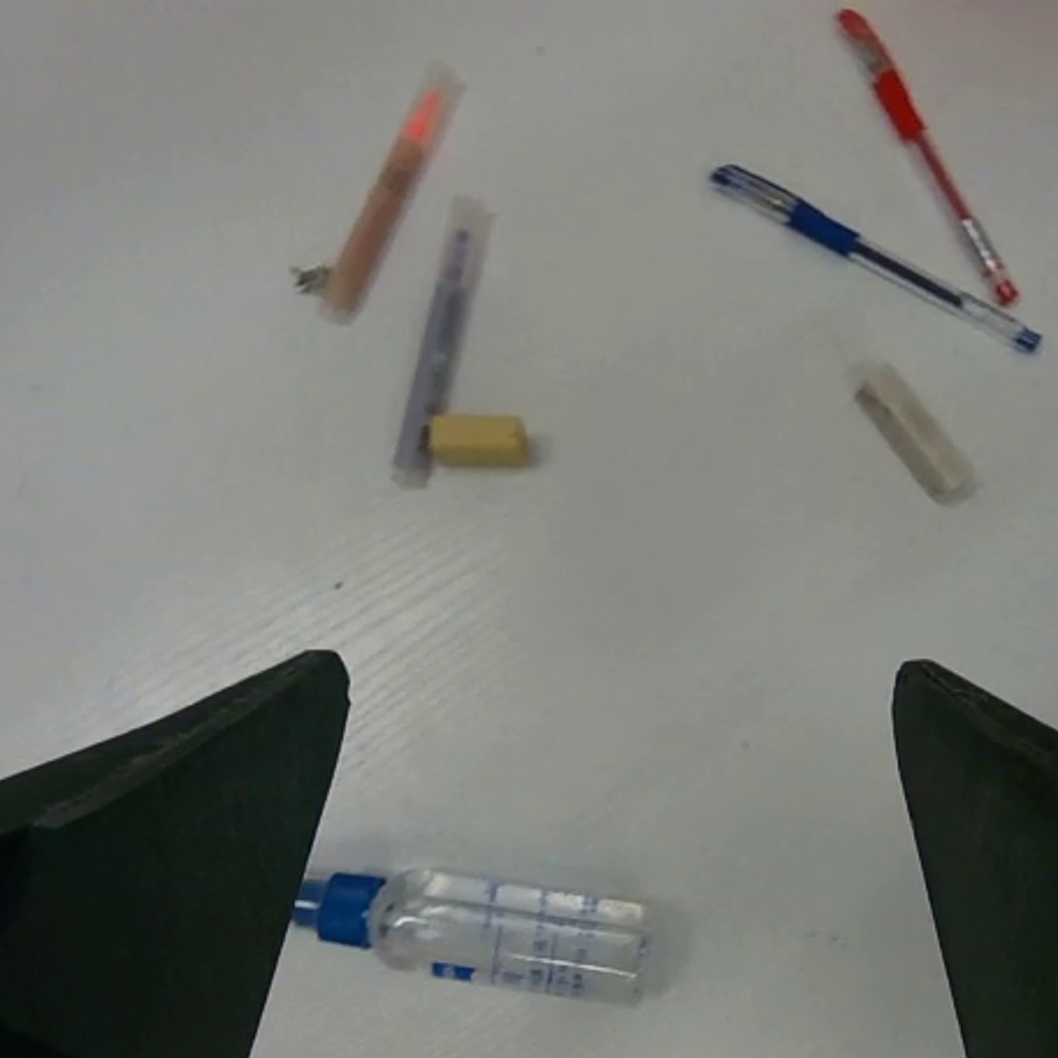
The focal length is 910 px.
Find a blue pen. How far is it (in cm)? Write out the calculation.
Position in the image: (745, 186)
Edges: (715, 170), (1039, 342)
Span in the image = √((1039 - 715)² + (342 - 170)²) = 367 px
Physical span ≈ 14.8 cm
Distance from the camera = focal length · physical span / span in the image = 910 · 14.8 / 367 = 36.7 cm
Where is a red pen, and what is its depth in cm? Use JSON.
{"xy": [892, 91], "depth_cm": 38.1}
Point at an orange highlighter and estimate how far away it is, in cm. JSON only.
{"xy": [344, 288], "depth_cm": 35.6}
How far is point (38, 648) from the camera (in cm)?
32.3
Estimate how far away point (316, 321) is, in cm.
35.3
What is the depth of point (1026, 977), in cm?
9.7
